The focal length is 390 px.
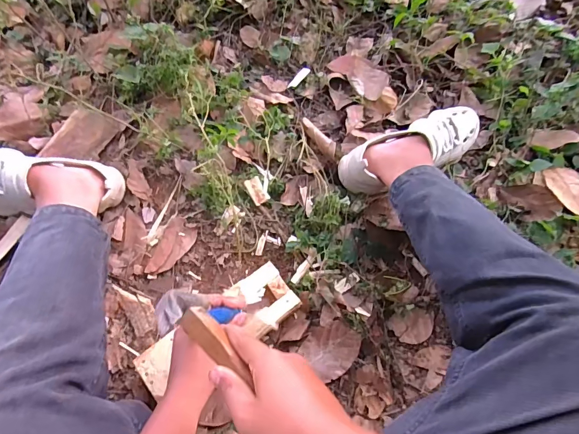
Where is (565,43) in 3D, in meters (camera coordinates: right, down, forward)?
(0.595, -0.374, 0.837)

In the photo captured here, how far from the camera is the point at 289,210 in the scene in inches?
29.28

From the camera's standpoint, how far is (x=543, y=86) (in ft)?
2.634

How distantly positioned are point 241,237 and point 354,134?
1.001 ft

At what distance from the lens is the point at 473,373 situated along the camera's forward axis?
1.387 feet

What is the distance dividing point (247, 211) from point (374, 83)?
38.0 centimetres

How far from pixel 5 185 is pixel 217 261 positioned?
369 millimetres

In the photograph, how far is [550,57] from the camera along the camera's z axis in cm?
83.4

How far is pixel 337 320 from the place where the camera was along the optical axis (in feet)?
2.087

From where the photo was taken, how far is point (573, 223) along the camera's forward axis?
714 millimetres

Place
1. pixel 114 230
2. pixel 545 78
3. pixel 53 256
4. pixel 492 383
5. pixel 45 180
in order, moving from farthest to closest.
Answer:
pixel 545 78 > pixel 114 230 > pixel 45 180 > pixel 53 256 > pixel 492 383

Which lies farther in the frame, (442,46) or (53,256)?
(442,46)

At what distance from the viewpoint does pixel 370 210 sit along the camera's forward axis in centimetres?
72.5

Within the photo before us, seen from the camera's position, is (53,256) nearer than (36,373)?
No

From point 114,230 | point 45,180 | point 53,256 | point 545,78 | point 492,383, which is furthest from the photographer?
point 545,78

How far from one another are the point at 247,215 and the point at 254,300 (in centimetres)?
17.3

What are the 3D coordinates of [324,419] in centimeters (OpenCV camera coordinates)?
(2.6, 15.1, 29.0)

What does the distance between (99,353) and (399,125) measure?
0.689 meters

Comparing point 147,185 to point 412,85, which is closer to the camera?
point 147,185

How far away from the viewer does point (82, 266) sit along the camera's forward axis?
1.793 feet

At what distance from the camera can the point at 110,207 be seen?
0.750 meters

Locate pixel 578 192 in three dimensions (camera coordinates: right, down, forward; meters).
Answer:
(0.528, -0.045, 0.708)

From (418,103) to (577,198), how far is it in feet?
1.128
